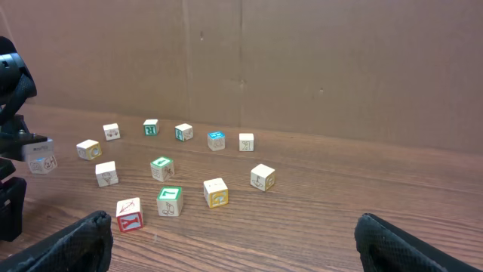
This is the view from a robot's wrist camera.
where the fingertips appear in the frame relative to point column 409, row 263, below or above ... Above.
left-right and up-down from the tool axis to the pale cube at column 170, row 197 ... Left 3.9 inches; down 6.0 inches.
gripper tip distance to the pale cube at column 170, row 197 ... 10.8 inches.
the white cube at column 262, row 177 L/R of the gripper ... Right.
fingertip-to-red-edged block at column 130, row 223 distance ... 11.1 inches.
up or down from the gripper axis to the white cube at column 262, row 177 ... Down.
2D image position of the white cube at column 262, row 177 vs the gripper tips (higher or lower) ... Higher.
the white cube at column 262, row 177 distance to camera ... 15.6 inches.
